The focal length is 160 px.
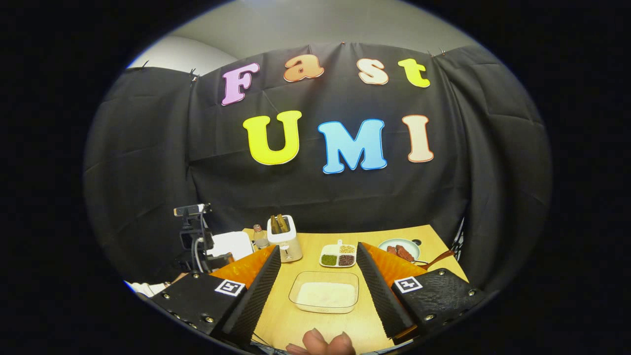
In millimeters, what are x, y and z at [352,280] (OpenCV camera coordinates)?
(127, 407, 452)

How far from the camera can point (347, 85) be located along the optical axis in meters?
0.702

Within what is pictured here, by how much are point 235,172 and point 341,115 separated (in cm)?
69.3

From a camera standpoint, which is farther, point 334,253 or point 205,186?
point 205,186

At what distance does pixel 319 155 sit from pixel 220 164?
1.980ft

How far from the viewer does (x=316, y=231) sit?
3.031 ft

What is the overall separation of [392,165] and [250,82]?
986 millimetres

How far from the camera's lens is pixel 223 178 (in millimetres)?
855

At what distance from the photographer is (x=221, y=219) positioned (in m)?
0.920

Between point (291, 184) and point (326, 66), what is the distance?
0.801 meters

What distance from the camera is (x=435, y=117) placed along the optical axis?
68.9 cm

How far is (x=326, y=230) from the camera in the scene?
0.918 meters

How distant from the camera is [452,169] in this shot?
0.708 meters

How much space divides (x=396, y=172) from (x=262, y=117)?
80.2cm

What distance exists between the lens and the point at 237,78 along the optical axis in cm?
69.9

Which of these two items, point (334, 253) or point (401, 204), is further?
point (401, 204)

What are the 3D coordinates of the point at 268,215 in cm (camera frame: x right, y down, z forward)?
(-29.1, 24.1, 90.5)

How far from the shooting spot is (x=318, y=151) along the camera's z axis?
80.3 centimetres

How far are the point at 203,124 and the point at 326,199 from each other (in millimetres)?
959

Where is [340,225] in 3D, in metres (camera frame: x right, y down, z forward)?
(0.140, 0.301, 0.904)
